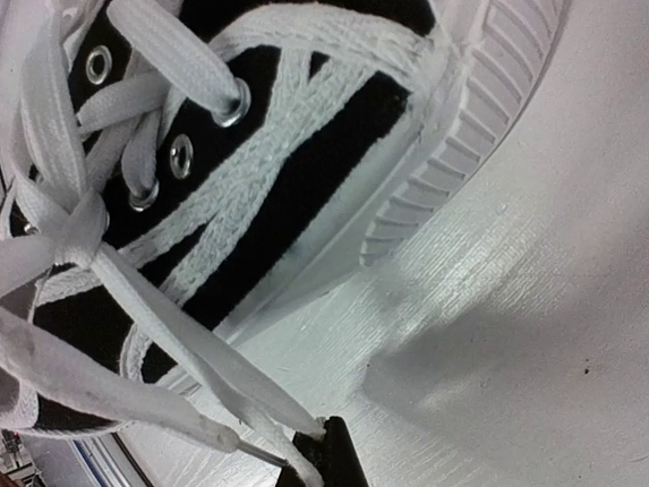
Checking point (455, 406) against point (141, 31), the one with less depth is point (141, 31).
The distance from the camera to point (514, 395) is 8.3 cm.
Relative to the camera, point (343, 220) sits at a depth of 6.4 cm.
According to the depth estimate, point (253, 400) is 7.4 cm from the camera.
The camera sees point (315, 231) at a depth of 6.5 cm.
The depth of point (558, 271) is 7.4 cm.
